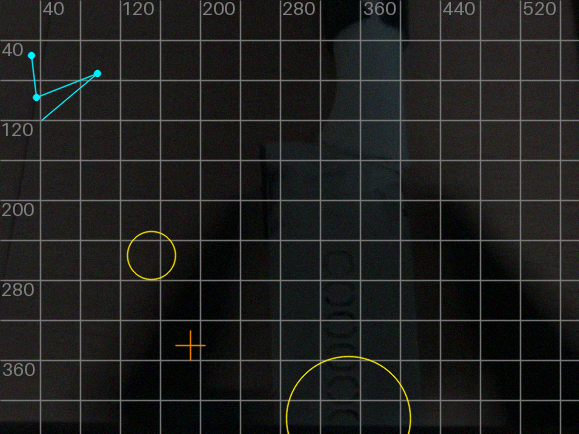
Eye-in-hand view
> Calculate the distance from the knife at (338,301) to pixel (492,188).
0.083m
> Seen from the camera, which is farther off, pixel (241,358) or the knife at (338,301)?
pixel (241,358)
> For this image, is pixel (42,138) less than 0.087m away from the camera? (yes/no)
no
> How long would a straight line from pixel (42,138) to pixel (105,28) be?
0.057m
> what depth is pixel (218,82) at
0.168m
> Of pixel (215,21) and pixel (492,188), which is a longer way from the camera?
pixel (215,21)
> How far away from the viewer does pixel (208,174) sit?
0.158m
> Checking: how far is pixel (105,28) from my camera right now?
0.177m
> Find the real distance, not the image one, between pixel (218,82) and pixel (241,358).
0.112m
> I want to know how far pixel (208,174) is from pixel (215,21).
0.073m
